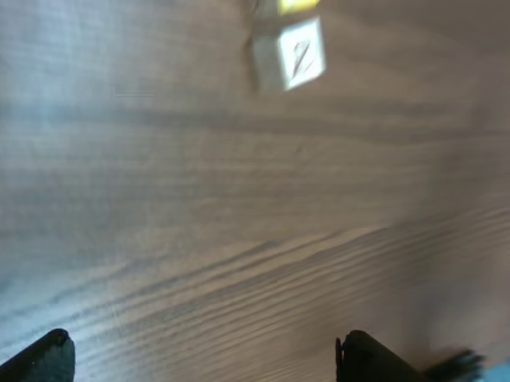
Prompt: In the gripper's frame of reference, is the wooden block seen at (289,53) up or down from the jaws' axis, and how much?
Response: Up: 5.8 centimetres

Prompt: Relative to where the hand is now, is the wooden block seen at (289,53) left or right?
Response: Right

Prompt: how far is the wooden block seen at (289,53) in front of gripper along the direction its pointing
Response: 16.5 centimetres

